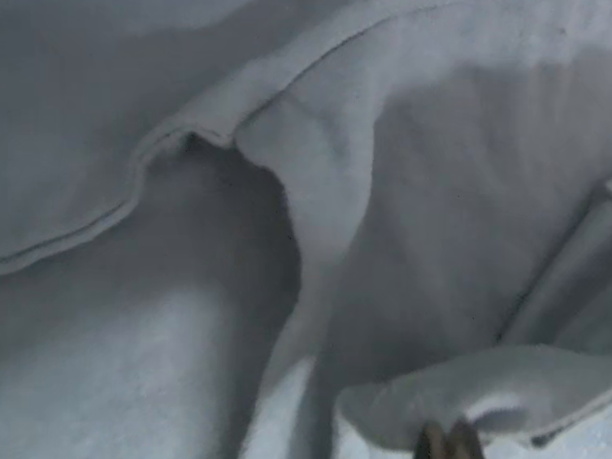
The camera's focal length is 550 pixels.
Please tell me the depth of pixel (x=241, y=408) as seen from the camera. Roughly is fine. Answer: 14 cm
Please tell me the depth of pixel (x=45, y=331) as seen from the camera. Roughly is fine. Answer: 13 cm
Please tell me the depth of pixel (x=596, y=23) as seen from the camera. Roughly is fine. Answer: 15 cm
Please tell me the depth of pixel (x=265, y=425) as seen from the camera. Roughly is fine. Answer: 13 cm
